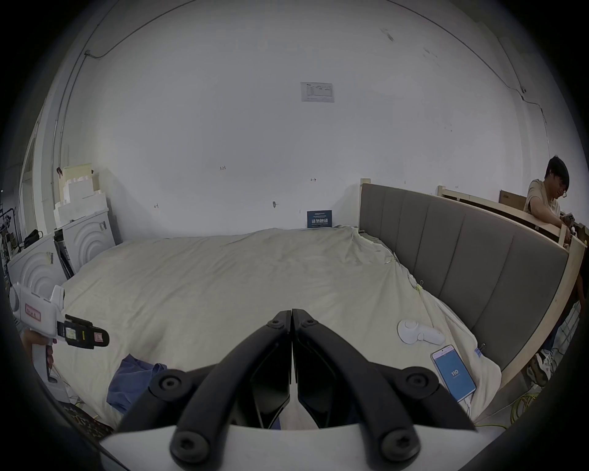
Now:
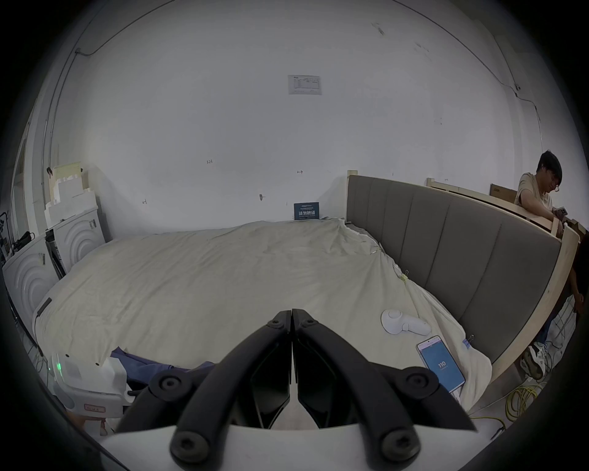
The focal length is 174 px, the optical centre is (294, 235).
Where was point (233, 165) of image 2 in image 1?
[247, 172]
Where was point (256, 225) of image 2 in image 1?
[269, 232]
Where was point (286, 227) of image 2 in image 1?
[299, 235]
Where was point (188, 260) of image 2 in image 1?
[201, 266]
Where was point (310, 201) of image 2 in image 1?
[323, 209]
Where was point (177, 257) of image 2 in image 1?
[190, 263]
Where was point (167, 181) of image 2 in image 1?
[179, 186]
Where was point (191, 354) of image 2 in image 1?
[207, 363]
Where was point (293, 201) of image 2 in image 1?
[306, 208]
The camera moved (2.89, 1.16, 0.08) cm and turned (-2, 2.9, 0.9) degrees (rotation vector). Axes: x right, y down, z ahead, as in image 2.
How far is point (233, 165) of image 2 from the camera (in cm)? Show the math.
Same point in image 1: (247, 172)
Lens distortion: too large to triangulate
Depth by eye ≈ 106.5 cm
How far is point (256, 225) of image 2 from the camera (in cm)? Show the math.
Same point in image 1: (269, 232)
Lens distortion: small
Without the rotation = (269, 232) rotated by (2, -2.9, -0.9) degrees = (260, 226)
Disparity in x = 260 - 256 = 4 px, too small to triangulate
Depth by eye ≈ 112.0 cm
